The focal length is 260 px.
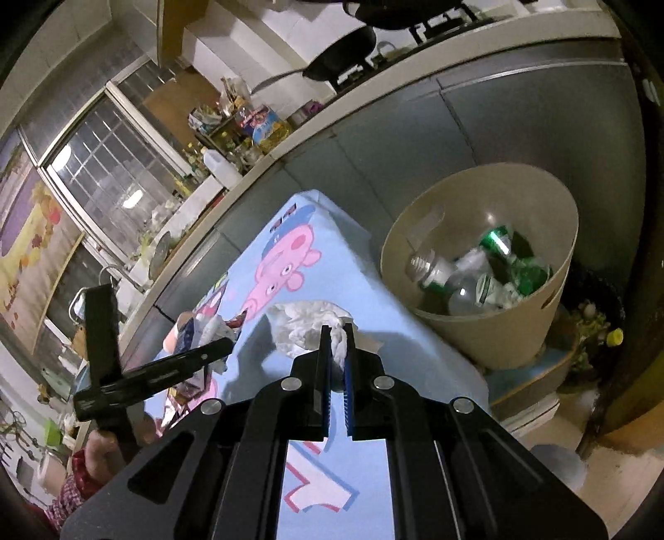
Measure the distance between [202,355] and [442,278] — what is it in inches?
10.58

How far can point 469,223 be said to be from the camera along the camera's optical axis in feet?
1.011

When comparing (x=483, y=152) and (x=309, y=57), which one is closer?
(x=483, y=152)

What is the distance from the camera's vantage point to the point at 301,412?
72mm

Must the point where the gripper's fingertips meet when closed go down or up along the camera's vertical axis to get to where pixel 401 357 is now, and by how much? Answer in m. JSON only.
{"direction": "down", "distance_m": 0.020}

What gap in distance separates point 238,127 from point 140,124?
2.268 ft

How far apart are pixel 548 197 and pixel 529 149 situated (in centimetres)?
21.1

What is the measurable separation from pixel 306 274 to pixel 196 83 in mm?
1771

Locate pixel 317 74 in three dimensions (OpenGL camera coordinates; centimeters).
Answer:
(-5.4, 63.8, -65.1)

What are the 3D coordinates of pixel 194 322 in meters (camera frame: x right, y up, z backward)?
(-0.220, -0.082, -0.356)

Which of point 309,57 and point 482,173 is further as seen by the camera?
point 309,57

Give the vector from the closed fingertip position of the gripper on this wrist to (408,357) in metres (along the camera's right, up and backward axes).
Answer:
(0.047, -0.020, -0.023)

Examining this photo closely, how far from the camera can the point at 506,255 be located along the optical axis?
0.236 metres

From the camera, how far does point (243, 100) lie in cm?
101.8

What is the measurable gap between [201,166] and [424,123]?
134.8 centimetres

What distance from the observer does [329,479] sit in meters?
0.131

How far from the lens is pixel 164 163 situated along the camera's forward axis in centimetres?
130.8

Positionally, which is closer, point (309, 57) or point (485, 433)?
point (485, 433)

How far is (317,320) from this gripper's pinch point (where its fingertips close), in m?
0.017

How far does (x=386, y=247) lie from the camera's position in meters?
0.285

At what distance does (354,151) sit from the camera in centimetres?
65.3

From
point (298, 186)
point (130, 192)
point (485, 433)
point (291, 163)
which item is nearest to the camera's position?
point (485, 433)

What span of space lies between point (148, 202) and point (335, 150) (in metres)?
1.350

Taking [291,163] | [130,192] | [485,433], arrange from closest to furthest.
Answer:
[485,433] → [291,163] → [130,192]

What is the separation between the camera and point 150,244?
117.6 centimetres

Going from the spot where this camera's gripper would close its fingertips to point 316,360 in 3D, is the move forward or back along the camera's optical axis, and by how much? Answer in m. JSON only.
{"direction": "back", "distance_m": 0.032}

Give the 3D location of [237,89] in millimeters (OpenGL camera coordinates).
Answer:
(-525, 984, -1059)
